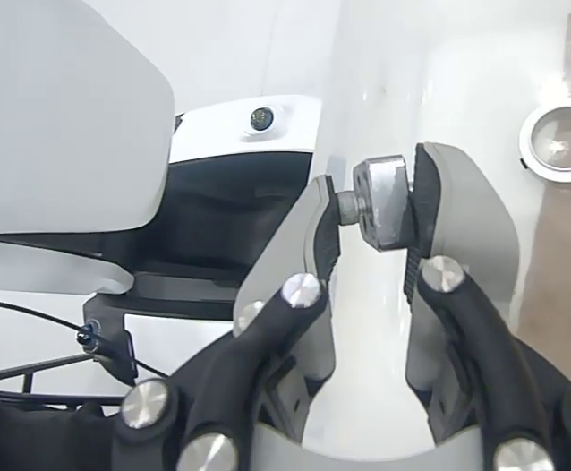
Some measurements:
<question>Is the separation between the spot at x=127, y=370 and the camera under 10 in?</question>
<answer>No.</answer>
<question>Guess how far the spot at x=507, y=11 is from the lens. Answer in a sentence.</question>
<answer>The distance from the camera to the spot at x=507, y=11 comes out to 9.7 in.</answer>
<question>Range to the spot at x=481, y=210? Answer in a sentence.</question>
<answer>The z-distance from the camera to the spot at x=481, y=210 is 3.8 in.</answer>
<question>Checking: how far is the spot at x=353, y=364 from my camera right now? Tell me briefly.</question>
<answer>The camera depth at the spot at x=353, y=364 is 10.7 in.</answer>
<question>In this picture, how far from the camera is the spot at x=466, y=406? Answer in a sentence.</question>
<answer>From the lens, the spot at x=466, y=406 is about 2.9 in away.</answer>
